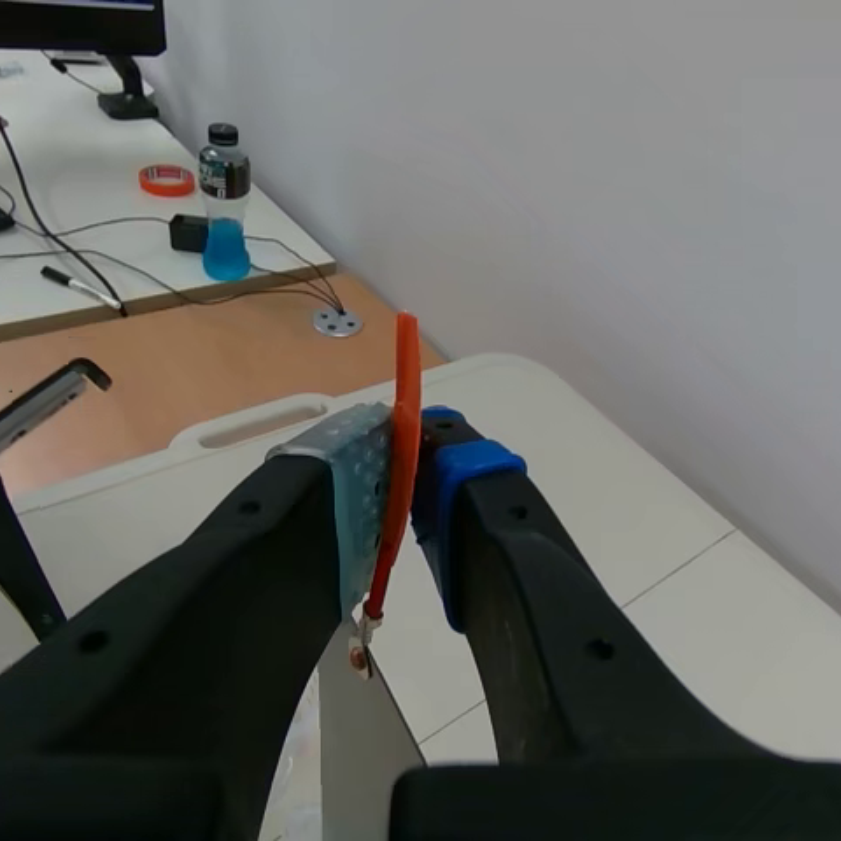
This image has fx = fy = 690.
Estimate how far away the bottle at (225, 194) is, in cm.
100.9
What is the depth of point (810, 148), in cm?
55.7
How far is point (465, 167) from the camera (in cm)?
87.2
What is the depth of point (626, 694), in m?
0.061
